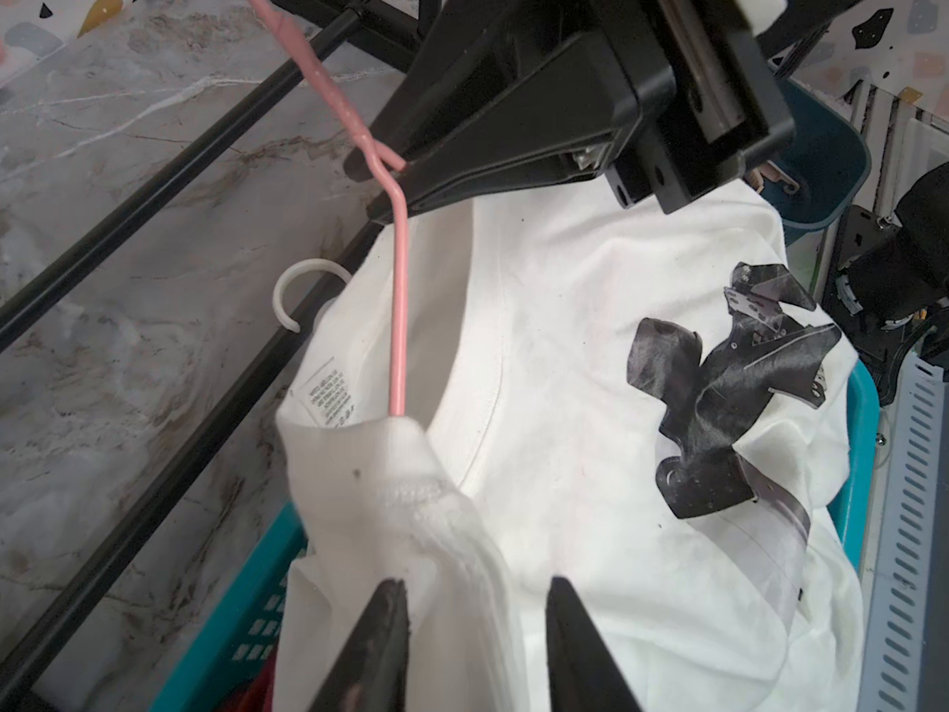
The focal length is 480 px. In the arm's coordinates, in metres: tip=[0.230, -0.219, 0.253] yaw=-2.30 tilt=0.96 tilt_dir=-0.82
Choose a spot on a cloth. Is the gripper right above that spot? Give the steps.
Cloth: at (594, 454)
Going straight down, the gripper lands at: (434, 605)
Error right in the image ≈ 0.063 m
Error up in the image ≈ 0.054 m
Image right, in the arm's axes = (cos(yaw), sin(yaw)) = (cos(-2.30), sin(-2.30)) = (-0.666, -0.746)
Image up, in the arm's axes = (-sin(yaw), cos(yaw)) = (0.746, -0.666)
Move = error right · image right + error up · image up = 0.063 · (-0.666, -0.746) + 0.054 · (0.746, -0.666) = (-0.002, -0.083) m
Target = tip + move = (0.230, -0.219) + (-0.002, -0.083) = (0.228, -0.302) m
Length of the move = √((-0.002)² + (-0.083)²) = 0.083 m
Lined up (within 0.02 m)? 0.083 ≥ 0.02, so no
